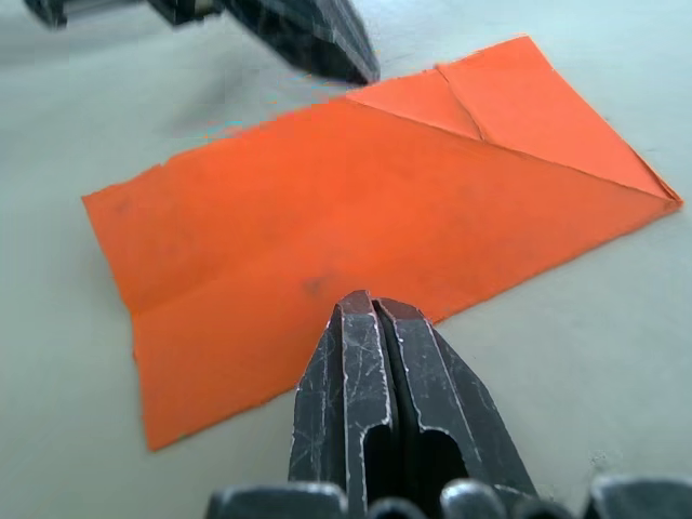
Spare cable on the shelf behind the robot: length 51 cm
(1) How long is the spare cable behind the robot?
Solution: 51 cm
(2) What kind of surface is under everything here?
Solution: A plain, pale grey surface
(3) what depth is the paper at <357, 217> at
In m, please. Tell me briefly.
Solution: The paper at <357, 217> sits about 0.120 m away.
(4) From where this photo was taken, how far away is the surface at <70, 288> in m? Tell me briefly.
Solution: It's 0.126 m away.
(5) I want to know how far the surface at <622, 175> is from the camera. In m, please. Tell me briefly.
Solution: The camera is 0.123 m from the surface at <622, 175>.
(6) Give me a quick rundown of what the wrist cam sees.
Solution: An orange sheet, partly folded over at one end, lies on a plain pale grey surface. Scratched black gripper jaws come in from the bottom edge, and another dark tool tip shows at the top left.
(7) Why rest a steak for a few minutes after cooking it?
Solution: Resting lets the juices settle back into the meat, so less runs out when you cut it.
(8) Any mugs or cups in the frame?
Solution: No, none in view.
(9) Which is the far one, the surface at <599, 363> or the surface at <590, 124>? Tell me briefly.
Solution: The surface at <590, 124> is more distant.
